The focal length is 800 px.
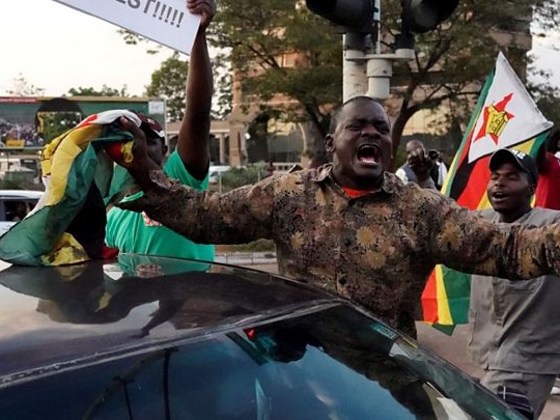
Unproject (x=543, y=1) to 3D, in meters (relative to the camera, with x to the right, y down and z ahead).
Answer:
(8.03, -6.35, 24.16)

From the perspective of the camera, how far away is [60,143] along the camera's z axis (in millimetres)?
2588

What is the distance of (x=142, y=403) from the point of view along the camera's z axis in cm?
172

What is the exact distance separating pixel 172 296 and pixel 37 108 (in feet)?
103

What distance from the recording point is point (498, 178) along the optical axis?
11.7 ft

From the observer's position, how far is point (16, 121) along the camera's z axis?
32.6 metres

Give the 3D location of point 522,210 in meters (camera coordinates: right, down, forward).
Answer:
(1.09, 0.00, 3.58)

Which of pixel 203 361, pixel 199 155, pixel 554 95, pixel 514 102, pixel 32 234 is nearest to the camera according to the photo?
pixel 203 361

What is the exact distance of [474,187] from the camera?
17.8 ft

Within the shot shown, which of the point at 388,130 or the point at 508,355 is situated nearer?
the point at 388,130

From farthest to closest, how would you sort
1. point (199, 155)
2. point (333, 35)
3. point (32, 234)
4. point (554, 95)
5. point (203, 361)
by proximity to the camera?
point (554, 95) → point (333, 35) → point (199, 155) → point (32, 234) → point (203, 361)

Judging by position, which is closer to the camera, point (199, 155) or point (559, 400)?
point (199, 155)

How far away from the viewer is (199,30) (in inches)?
122

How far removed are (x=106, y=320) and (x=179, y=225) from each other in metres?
0.87

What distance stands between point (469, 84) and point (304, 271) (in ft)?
81.9

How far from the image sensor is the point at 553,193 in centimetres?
542

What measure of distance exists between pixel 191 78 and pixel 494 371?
1.85 m

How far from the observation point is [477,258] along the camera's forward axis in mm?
2603

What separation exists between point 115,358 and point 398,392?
0.76m

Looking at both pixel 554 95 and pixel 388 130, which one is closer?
pixel 388 130

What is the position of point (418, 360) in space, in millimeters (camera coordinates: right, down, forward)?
(389, 422, 2241)

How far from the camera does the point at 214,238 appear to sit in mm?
2797

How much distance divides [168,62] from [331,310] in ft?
173
